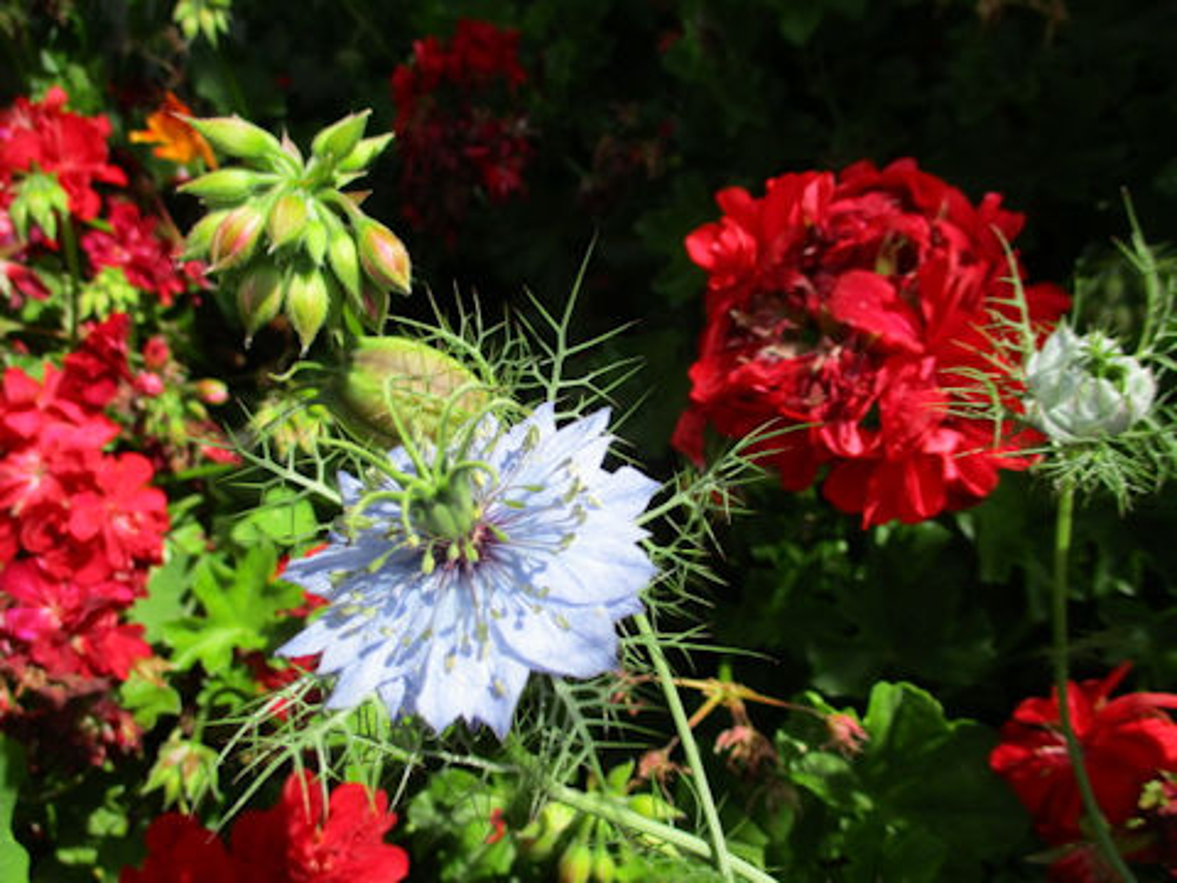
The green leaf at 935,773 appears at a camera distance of 10.3 inches.
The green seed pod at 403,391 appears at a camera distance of 7.7 inches.
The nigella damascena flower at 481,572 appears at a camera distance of 7.8 inches.
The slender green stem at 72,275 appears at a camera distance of 13.6 inches.
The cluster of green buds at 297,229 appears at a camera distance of 7.2 inches.
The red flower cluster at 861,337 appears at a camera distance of 9.7 inches.
